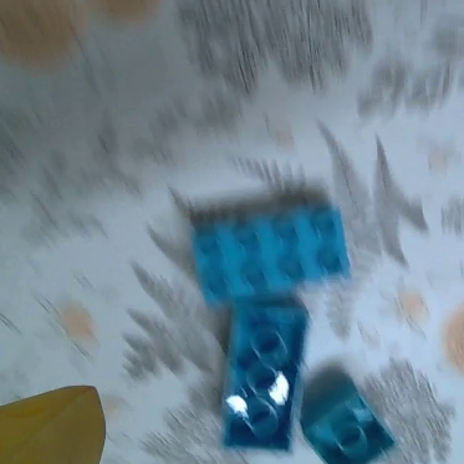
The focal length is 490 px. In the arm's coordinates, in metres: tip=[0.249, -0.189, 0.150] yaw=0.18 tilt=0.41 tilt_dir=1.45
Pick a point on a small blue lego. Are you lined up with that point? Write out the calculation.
Small blue lego: pixel (266, 345)
Spot straight below the gripper: (262, 293)
Gap right in the picture ≈ 0.001 m
Gap up in the picture ≈ -0.024 m
Picture right, in the arm's axes = (cos(yaw), sin(yaw)) = (cos(0.18), sin(0.18)) = (0.984, 0.179)
Picture up, in the arm's axes = (-sin(yaw), cos(yaw)) = (-0.179, 0.984)
Move = gap right · picture right + gap up · picture up = 0.001 · (0.984, 0.179) + (-0.024) · (-0.179, 0.984) = (0.005, -0.023) m
New position = tip + move = (0.249, -0.189) + (0.005, -0.023) = (0.254, -0.212) m
Distance to move = √(0.005² + (-0.023)²) = 0.024 m
Lined up (within 0.02 m)? 0.024 ≥ 0.02, so no
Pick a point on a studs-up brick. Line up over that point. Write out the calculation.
Studs-up brick: pixel (258, 256)
Spot straight below the gripper: (262, 293)
Gap right in the picture ≈ -0.002 m
Gap up in the picture ≈ 0.015 m
Picture right, in the arm's axes = (cos(yaw), sin(yaw)) = (cos(0.18), sin(0.18)) = (0.984, 0.179)
Picture up, in the arm's axes = (-sin(yaw), cos(yaw)) = (-0.179, 0.984)
Move = gap right · picture right + gap up · picture up = -0.002 · (0.984, 0.179) + 0.015 · (-0.179, 0.984) = (-0.005, 0.014) m
New position = tip + move = (0.249, -0.189) + (-0.005, 0.014) = (0.244, -0.175) m
Distance to move = √((-0.005)² + 0.014²) = 0.015 m
Lined up before the move (within 0.02 m)? 0.015 < 0.02, so yes
